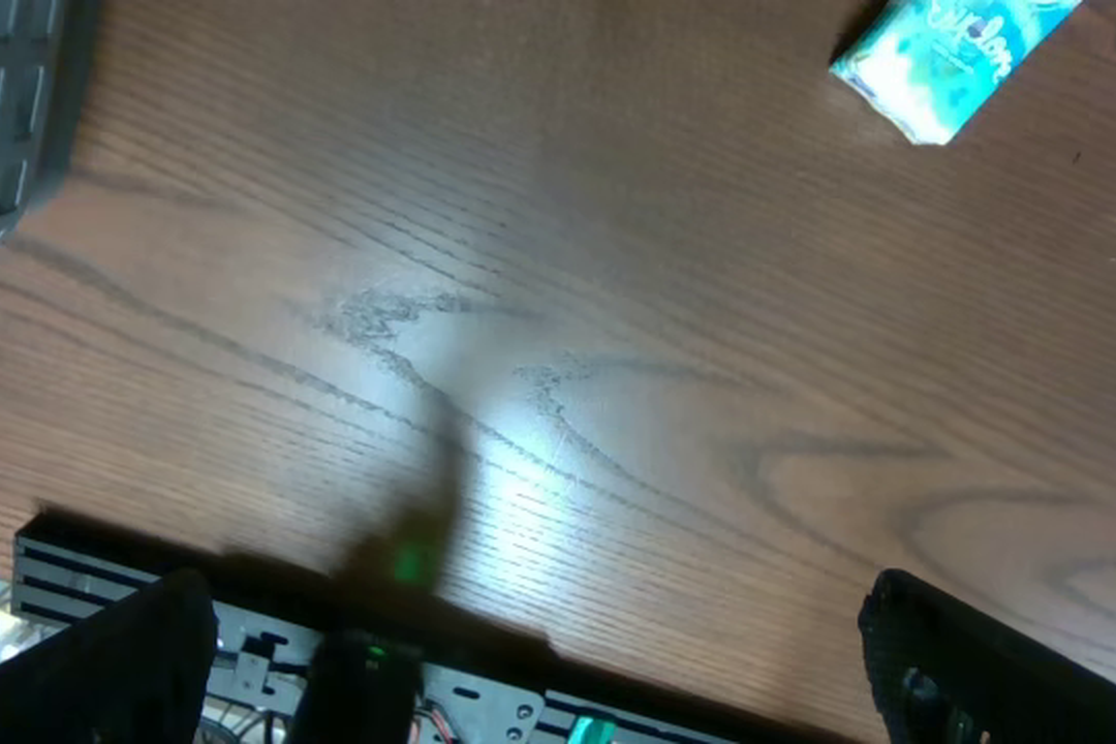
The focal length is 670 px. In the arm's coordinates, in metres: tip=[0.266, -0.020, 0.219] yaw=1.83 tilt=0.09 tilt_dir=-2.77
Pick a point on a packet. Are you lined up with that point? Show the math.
Packet: at (928, 63)
Spot straight below the gripper: (536, 266)
Offset right in the image ≈ 0.145 m
Offset up in the image ≈ 0.086 m
Image right, in the arm's axes = (cos(yaw), sin(yaw)) = (cos(1.83), sin(1.83)) = (-0.256, 0.967)
Image up, in the arm's axes = (-sin(yaw), cos(yaw)) = (-0.967, -0.256)
Move = offset right × image right + offset up × image up = 0.145 × (-0.256, 0.967) + 0.086 × (-0.967, -0.256) = (-0.120, 0.118) m
New position = tip + move = (0.266, -0.020) + (-0.120, 0.118) = (0.146, 0.098) m
Distance to move = √((-0.120)² + 0.118²) = 0.168 m
Lined up (within 0.02 m)? 0.168 ≥ 0.02, so no
